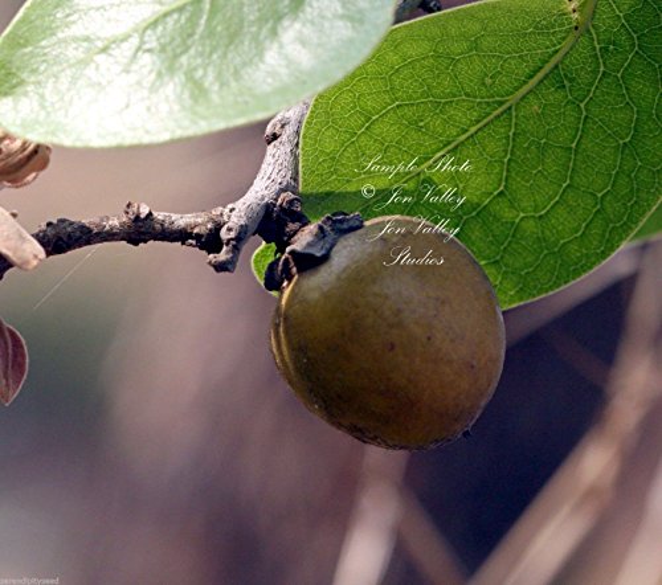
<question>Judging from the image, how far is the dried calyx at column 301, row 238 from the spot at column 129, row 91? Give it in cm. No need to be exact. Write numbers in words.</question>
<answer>three centimetres</answer>
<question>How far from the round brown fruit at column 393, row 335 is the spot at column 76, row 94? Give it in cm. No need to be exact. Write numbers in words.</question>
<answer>four centimetres</answer>
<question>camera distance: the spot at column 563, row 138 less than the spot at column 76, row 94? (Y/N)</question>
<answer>N</answer>
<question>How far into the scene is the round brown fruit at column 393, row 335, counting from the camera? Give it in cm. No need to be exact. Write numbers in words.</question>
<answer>fourteen centimetres</answer>
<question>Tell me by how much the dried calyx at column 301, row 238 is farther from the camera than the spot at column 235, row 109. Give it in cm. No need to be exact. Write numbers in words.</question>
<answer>three centimetres</answer>
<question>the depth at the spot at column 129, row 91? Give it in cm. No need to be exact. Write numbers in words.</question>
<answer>twelve centimetres</answer>
